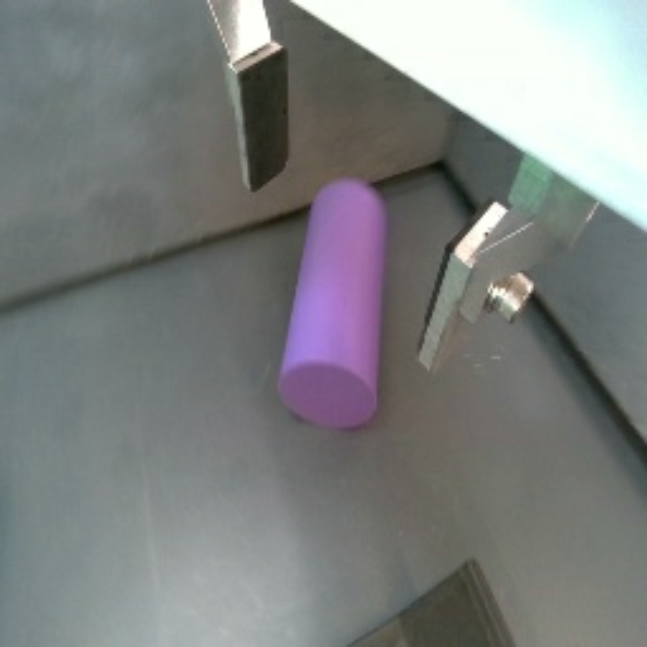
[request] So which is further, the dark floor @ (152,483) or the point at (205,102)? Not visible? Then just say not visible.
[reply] the point at (205,102)
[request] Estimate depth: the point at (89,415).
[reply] approximately 22.3 centimetres
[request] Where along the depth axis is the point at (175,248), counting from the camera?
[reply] approximately 27.5 centimetres
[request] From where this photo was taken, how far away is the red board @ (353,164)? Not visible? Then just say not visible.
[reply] not visible
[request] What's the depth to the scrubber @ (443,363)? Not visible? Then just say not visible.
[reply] not visible
